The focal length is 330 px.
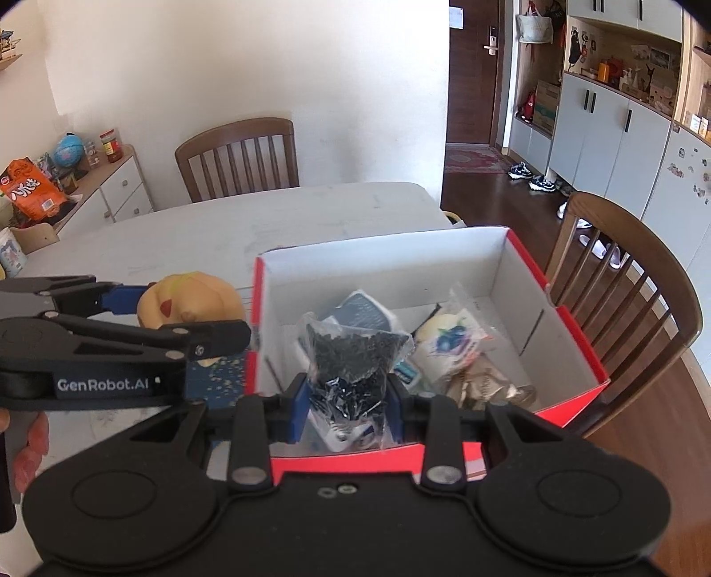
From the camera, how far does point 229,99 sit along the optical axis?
1.010 metres

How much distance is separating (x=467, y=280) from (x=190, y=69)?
121.6 centimetres

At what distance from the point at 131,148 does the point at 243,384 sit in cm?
129.3

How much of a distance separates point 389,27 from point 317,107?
1.377ft

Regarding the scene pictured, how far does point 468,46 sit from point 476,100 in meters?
0.543

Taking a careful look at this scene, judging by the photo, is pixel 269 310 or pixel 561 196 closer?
pixel 269 310

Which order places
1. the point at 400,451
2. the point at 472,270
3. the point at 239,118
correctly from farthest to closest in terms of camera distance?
the point at 239,118 → the point at 472,270 → the point at 400,451

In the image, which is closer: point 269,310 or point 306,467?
point 306,467

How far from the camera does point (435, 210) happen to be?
22.47 inches

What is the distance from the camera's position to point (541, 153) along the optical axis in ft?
6.931

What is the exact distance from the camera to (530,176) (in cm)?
222.8

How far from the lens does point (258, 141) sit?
3.667 feet

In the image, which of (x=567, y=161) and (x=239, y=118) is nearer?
(x=239, y=118)

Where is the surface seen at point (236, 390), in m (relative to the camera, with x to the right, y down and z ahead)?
(-0.124, 0.095, 0.345)

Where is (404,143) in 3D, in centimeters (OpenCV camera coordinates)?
(22.8, -65.4, 121.6)

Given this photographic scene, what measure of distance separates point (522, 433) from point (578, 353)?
217 mm

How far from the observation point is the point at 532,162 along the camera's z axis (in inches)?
89.97

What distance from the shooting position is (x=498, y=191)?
2.160 metres

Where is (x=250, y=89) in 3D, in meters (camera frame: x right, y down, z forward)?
(-0.361, -0.794, 0.998)

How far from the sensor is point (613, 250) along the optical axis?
1.885ft

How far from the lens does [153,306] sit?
0.541ft

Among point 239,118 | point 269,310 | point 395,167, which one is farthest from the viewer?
point 395,167

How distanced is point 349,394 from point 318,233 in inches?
16.87
